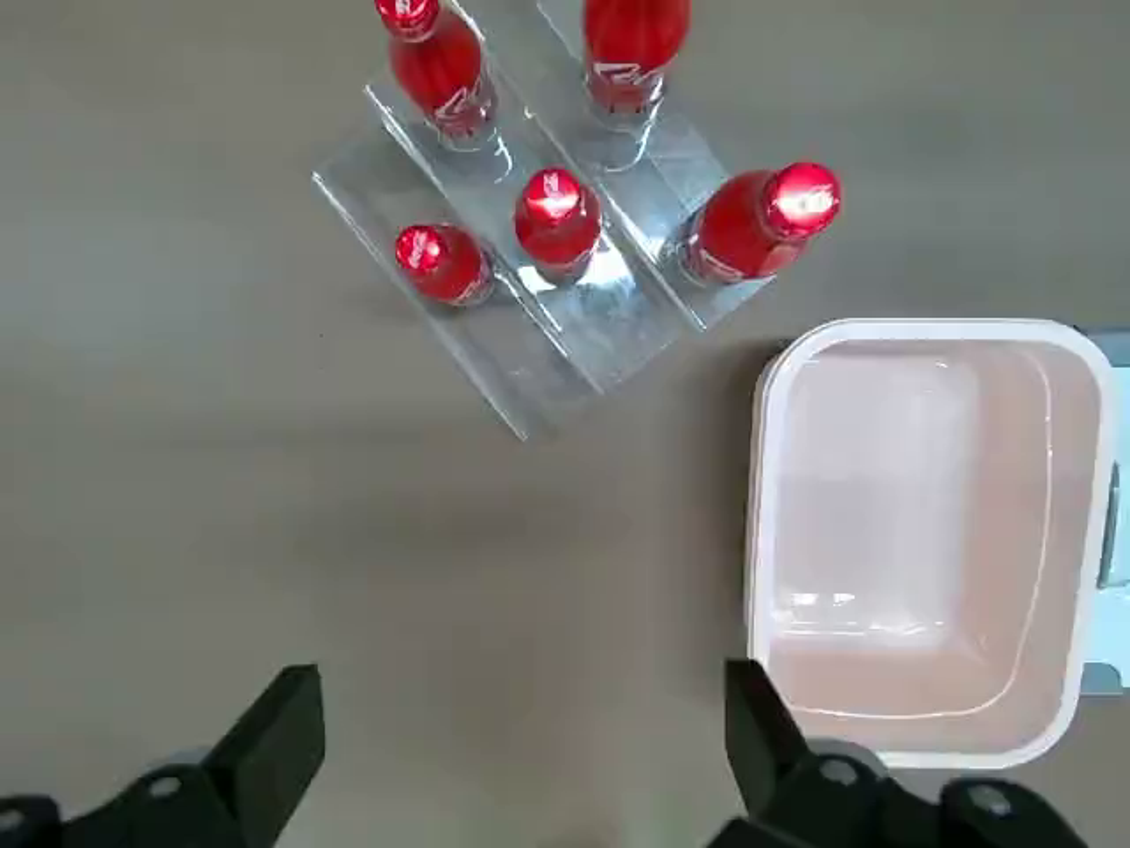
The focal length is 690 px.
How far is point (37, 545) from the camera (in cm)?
64.3
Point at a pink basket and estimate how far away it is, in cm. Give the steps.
Pixel: (770, 513)
Edges: (914, 768), (939, 318)
Size in the image = √((939 − 914)² + (768 − 318)²) = 451 px
Physical size ≈ 33.7 cm
Depth = focal length × physical size / size in the image = 690 × 33.7 / 451 = 51.6 cm
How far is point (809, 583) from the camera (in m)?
0.628
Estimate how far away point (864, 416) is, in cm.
60.0
